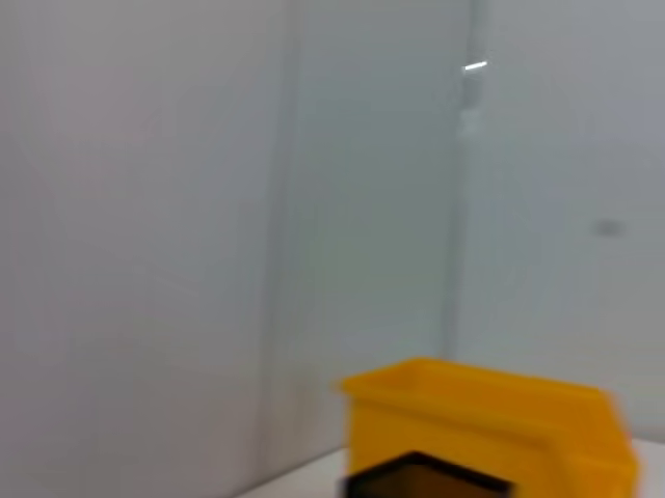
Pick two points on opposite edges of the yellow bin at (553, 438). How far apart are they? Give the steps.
Real span ~ 23.3 cm
Edges: (350, 412), (631, 448)
Span in the image = sqrt((631 - 350)**2 + (448 - 412)**2) = 283 px
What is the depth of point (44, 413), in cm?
42.8
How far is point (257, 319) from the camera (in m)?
0.586
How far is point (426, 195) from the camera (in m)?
0.836
